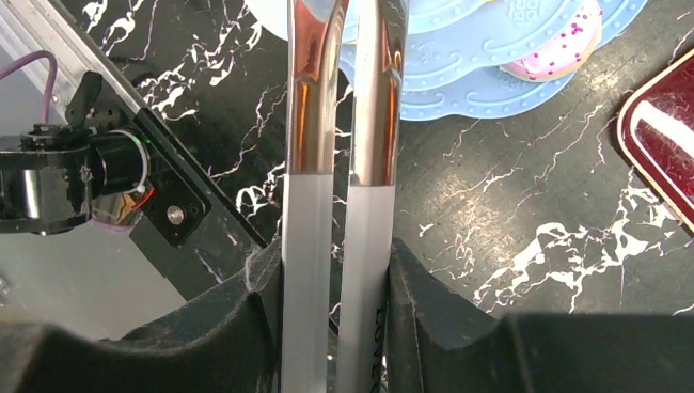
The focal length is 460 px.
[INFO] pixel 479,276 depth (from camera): 377 mm.
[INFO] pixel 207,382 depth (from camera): 63 mm.
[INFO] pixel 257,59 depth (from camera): 414 mm.
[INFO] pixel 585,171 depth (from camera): 329 mm.
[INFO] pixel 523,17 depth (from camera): 227 mm.
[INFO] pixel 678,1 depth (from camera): 287 mm.
